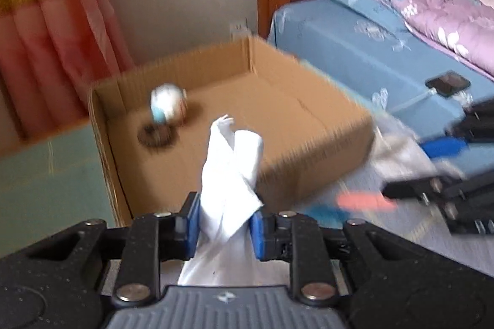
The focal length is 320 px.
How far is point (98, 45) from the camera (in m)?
0.72
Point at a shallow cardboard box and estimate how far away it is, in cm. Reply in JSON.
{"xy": [293, 128], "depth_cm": 37.7}
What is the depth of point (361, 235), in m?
0.08
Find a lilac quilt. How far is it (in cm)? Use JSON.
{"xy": [435, 6], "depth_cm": 87.1}
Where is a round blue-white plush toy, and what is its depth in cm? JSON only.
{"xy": [167, 101], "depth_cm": 37.5}
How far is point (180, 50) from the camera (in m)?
1.26
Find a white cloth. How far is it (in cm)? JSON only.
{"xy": [223, 259], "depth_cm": 12.0}
